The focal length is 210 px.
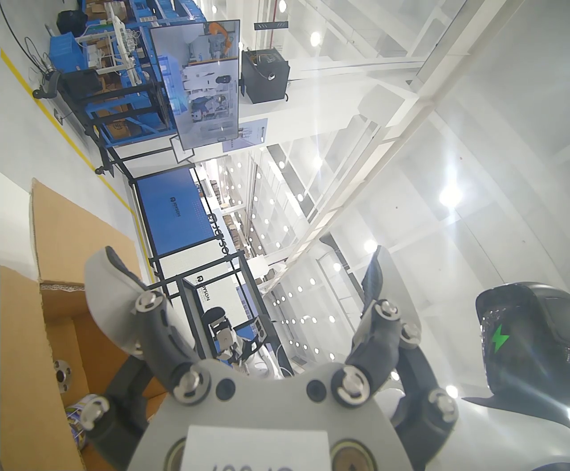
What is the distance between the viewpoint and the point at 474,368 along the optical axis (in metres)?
3.89

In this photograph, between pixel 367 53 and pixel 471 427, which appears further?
pixel 367 53

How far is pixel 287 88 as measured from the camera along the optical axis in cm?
349.2

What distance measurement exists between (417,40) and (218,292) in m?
5.29

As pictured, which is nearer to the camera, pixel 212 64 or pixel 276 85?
pixel 212 64

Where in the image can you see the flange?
(63,372)

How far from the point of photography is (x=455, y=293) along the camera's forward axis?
4.12 metres

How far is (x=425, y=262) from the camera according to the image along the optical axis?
448.4cm

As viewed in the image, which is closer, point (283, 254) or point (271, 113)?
point (271, 113)

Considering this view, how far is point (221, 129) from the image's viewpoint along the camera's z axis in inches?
110.36

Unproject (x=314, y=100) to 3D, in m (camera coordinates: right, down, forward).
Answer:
(0.728, -2.388, 3.599)

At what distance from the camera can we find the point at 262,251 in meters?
6.34

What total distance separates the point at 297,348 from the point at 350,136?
569.1 centimetres

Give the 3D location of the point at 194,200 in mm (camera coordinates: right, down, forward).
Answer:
(-1329, -671, 3632)

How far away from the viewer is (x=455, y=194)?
154.57 inches

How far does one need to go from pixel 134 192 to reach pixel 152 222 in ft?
2.21

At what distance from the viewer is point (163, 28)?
1.62 m

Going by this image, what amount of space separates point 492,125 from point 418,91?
1312 millimetres
